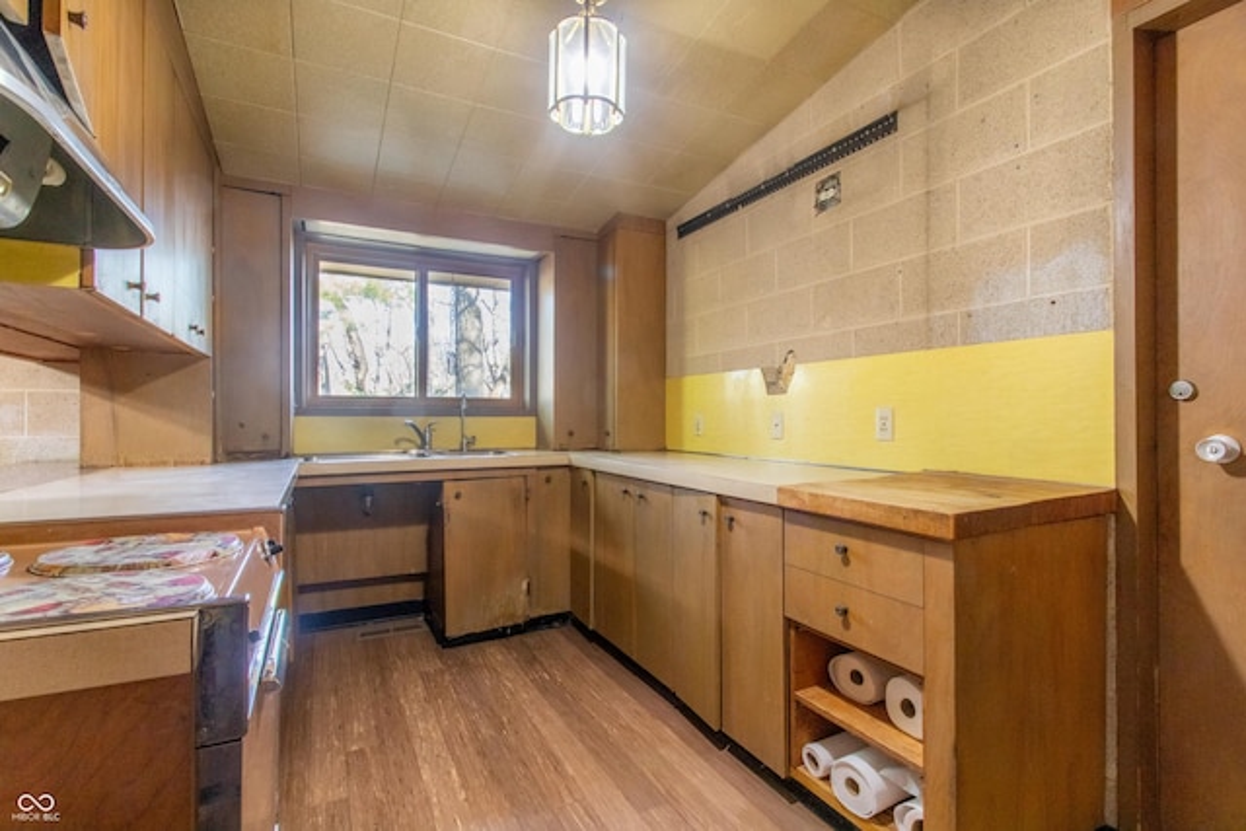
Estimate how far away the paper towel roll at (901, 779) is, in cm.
140.5
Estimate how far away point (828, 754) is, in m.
1.587
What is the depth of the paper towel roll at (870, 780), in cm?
143.8
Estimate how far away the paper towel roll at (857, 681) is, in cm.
151.6
